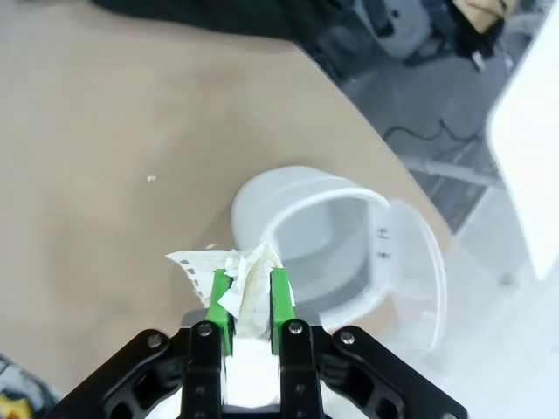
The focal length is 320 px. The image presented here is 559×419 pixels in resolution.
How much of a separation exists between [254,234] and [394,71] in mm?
1391

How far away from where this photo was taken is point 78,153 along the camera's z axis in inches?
11.44

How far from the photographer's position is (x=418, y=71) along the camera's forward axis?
1360mm

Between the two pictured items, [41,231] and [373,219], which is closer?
[373,219]

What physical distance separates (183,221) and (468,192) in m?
1.84

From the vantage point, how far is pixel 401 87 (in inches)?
53.41

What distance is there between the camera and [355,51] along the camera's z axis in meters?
1.12

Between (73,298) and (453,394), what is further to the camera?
(453,394)

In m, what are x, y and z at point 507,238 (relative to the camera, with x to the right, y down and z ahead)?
(1.178, 0.113, 1.354)

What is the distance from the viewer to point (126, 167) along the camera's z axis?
12.27 inches

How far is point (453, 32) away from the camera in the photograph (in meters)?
0.91

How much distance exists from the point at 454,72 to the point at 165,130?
5.567ft

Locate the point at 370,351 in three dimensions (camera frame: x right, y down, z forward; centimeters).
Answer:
(2.9, 4.3, 9.3)

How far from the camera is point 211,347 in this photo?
0.10 meters

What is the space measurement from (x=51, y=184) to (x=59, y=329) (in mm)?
197

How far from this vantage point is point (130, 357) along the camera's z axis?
87 millimetres

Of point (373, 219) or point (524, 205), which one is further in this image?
point (524, 205)

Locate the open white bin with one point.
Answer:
(262, 199)

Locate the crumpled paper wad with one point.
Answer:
(194,264)
